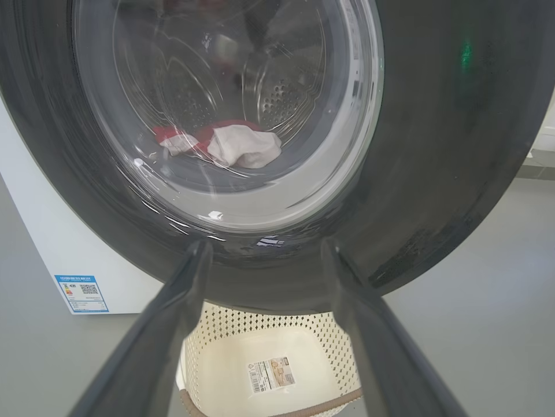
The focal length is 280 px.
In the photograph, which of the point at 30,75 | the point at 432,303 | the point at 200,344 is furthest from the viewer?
the point at 432,303

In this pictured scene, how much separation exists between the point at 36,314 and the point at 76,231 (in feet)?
0.96

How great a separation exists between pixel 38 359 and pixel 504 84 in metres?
0.74

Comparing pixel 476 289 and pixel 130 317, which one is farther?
pixel 476 289

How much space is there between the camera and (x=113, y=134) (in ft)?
1.20

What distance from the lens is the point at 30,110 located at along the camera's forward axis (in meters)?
0.29

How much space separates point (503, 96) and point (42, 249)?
0.60 m

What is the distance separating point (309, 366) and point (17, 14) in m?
0.65

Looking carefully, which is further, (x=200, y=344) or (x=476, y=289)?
(x=476, y=289)

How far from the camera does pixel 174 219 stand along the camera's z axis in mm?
368

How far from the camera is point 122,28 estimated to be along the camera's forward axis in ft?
1.10

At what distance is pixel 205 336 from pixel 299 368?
0.634 ft

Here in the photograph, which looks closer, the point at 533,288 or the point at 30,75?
the point at 30,75

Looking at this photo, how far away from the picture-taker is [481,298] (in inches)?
29.59

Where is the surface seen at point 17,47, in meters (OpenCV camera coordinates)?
(-0.252, -0.157, 0.261)

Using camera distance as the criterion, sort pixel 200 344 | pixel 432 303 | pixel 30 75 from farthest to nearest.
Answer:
1. pixel 432 303
2. pixel 200 344
3. pixel 30 75

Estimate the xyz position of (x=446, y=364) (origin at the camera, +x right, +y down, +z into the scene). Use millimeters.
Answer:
(352, 326, 578)

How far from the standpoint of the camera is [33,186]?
1.225ft

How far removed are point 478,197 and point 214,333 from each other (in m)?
0.50

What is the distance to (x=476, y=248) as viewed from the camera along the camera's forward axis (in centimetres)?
94.3

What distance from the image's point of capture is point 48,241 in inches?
16.90

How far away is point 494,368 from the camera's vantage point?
23.02 inches

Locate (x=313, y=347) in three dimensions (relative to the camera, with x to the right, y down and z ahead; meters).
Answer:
(0.075, 0.287, 0.570)
